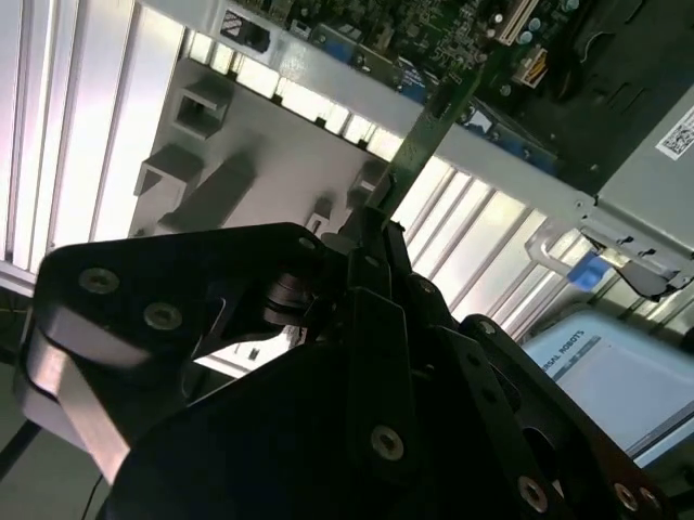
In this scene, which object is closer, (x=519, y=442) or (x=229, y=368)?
(x=519, y=442)

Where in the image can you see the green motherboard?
(369, 27)

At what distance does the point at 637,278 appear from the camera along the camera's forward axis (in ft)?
0.78

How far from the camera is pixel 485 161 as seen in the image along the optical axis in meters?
0.19

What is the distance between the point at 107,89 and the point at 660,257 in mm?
407

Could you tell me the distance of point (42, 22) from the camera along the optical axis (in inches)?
13.01

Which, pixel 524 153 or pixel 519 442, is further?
pixel 524 153

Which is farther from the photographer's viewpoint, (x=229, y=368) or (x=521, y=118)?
(x=229, y=368)

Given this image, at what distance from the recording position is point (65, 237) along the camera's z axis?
1.422 feet

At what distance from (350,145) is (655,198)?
22.2 cm

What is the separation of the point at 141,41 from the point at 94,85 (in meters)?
0.06

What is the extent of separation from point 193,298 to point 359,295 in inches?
1.43

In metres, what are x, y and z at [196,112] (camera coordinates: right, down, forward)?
(-0.116, -0.113, 0.334)

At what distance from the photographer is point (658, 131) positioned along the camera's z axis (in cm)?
18.6

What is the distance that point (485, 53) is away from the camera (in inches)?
11.92

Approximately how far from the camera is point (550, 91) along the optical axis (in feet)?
0.91

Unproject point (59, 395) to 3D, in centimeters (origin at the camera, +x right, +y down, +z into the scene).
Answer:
(-5.1, 2.5, 7.5)

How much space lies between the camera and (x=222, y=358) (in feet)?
1.66
